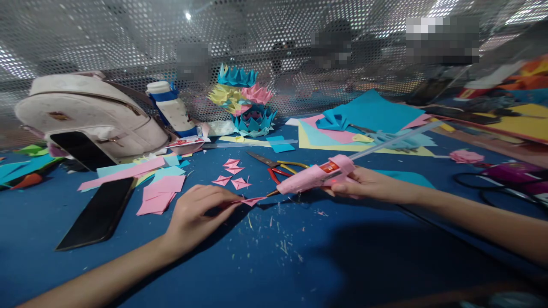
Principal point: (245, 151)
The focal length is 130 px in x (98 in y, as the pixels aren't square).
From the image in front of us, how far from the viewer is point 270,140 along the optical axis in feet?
1.390

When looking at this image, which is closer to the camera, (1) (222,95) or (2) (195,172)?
(2) (195,172)

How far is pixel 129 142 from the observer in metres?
0.365

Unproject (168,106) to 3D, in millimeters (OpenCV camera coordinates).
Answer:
(-225, -177, 391)

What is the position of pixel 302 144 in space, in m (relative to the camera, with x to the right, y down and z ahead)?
(0.170, -0.028, 0.391)

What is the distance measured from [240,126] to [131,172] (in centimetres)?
34.5

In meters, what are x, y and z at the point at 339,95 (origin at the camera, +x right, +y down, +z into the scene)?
(0.454, -0.356, 0.636)

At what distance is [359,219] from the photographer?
0.211 meters

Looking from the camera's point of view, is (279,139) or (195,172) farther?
(279,139)

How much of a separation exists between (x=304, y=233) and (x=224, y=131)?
404mm

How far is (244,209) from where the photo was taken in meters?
0.246

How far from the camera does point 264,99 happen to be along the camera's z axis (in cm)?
39.9

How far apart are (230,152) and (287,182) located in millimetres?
240

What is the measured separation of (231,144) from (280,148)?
0.151 metres

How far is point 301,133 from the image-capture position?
1.433ft

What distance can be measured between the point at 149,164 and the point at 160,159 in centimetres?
3.0

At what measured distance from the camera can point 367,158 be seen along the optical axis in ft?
1.041

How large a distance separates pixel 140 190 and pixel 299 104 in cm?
69.3

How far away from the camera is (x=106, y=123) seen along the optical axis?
0.318 m

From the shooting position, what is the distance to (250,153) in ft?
1.234
